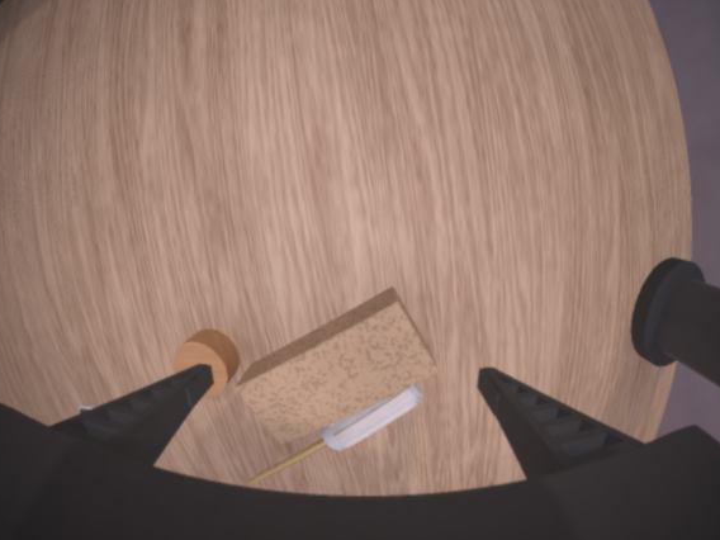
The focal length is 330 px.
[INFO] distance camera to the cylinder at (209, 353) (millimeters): 182
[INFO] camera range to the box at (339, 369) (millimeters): 171
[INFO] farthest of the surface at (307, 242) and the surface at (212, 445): surface at (212, 445)
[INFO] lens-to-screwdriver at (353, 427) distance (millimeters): 190
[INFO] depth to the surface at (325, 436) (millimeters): 196
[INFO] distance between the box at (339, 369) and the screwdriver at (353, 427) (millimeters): 49
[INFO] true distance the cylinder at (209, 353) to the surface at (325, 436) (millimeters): 89
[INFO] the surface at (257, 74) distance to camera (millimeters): 171
